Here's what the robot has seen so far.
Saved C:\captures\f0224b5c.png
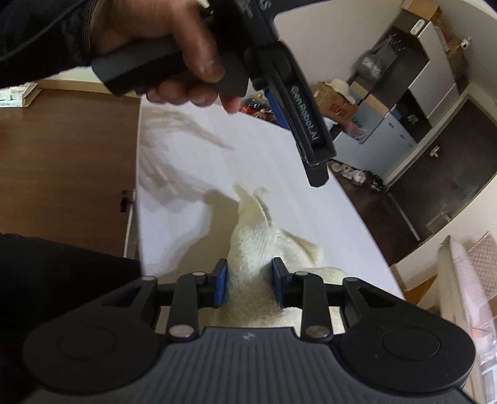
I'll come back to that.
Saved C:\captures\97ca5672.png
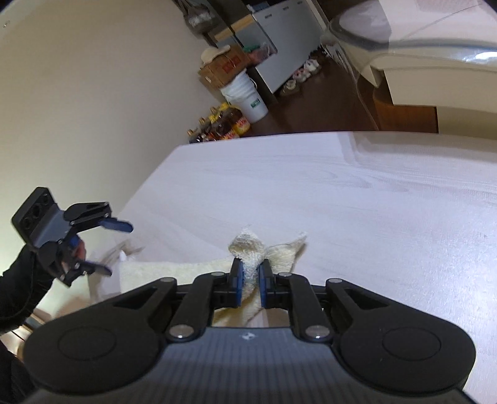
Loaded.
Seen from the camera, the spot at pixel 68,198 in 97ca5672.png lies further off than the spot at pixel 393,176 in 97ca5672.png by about 1.256 meters.
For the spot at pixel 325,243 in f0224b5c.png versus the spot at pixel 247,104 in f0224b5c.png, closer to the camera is the spot at pixel 325,243 in f0224b5c.png.
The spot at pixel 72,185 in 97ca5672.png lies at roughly 1.409 meters from the camera.
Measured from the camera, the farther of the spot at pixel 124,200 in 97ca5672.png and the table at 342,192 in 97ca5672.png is the spot at pixel 124,200 in 97ca5672.png.
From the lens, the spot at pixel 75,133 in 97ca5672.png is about 1.330 meters away.
